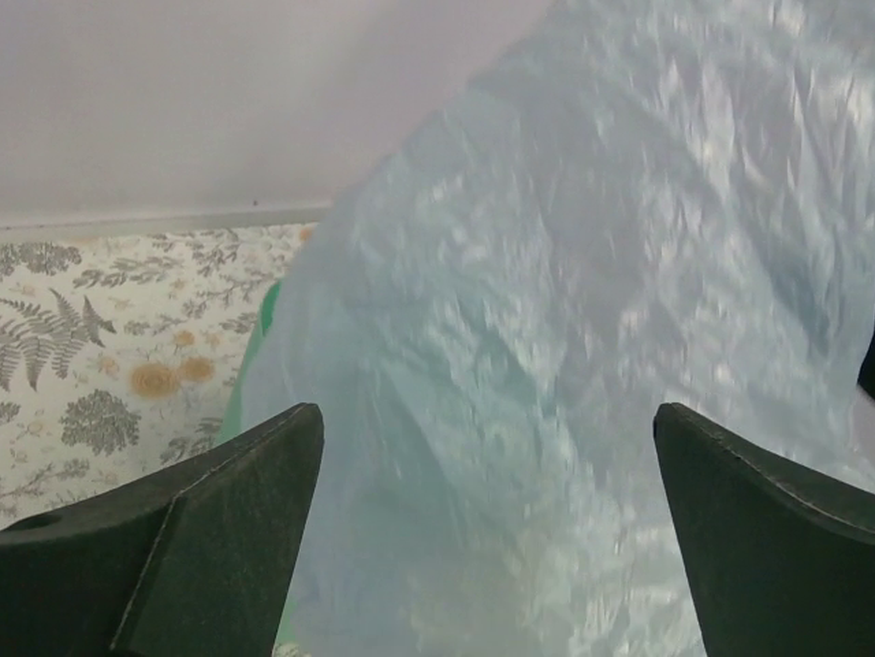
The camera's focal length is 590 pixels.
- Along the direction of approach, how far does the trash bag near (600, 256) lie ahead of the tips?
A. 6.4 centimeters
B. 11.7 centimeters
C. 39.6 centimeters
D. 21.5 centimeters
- A
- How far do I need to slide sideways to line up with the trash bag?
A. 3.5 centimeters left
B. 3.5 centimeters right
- B
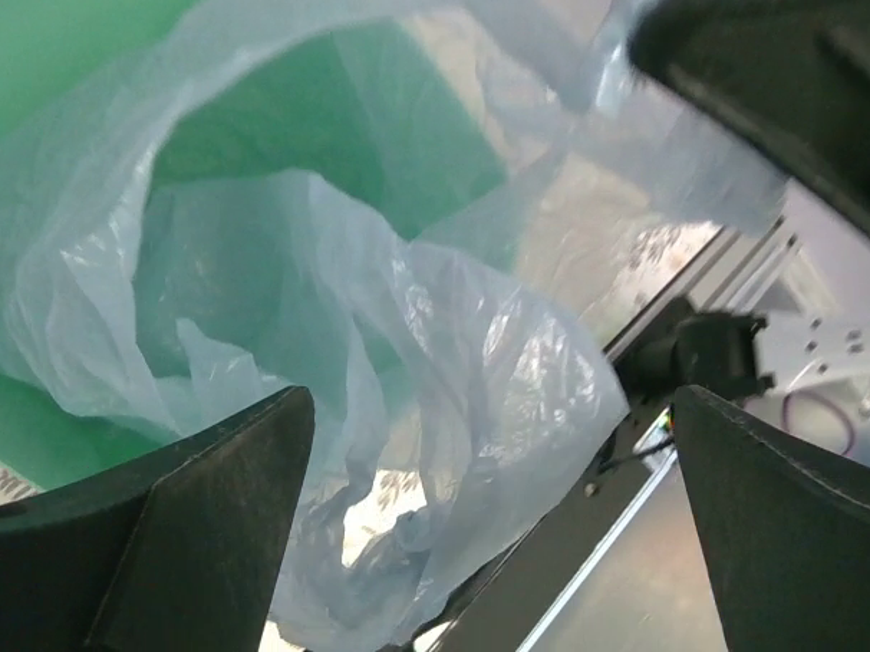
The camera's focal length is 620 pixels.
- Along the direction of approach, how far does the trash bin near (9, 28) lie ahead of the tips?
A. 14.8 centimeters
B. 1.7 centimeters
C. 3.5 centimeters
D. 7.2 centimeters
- A
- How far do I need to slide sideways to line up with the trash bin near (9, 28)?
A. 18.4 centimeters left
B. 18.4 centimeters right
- A
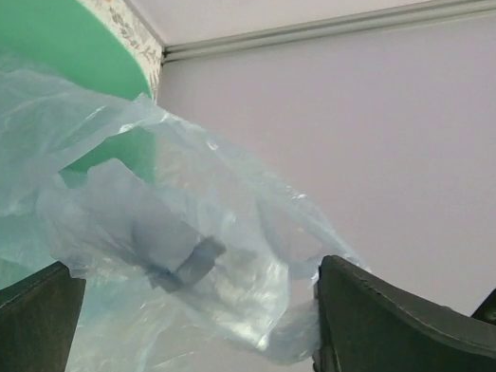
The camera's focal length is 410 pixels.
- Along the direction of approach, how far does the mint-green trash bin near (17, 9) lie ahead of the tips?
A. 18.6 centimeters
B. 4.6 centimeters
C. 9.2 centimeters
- A
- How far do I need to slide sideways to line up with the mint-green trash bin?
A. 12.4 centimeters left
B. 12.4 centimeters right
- A
